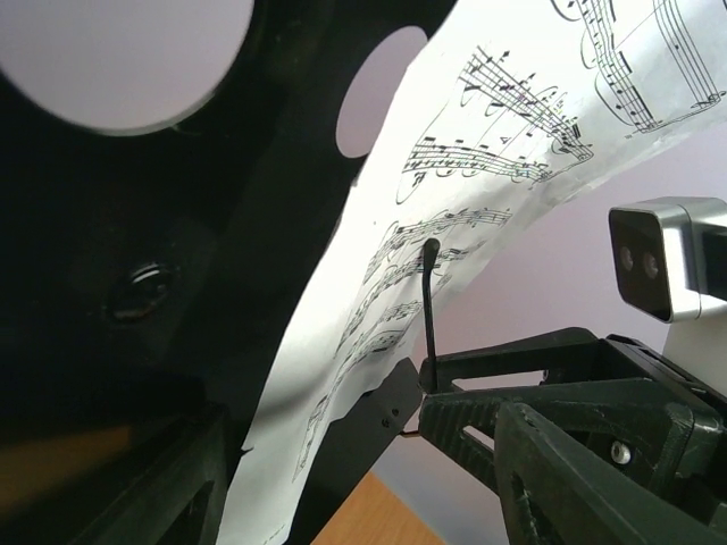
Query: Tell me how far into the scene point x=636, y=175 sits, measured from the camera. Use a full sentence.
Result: Measured from the camera, point x=636, y=175 is 48.9 cm away.
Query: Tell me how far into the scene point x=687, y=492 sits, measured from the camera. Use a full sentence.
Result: Measured from the camera, point x=687, y=492 is 13.8 cm away.
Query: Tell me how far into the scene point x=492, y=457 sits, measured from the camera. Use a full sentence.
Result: Measured from the camera, point x=492, y=457 is 15.9 cm away.
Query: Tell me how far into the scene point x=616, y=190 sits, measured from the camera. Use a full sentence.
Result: Measured from the camera, point x=616, y=190 is 50.2 cm away.
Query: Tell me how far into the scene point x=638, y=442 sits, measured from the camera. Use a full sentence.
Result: Measured from the camera, point x=638, y=442 is 13.8 cm away.
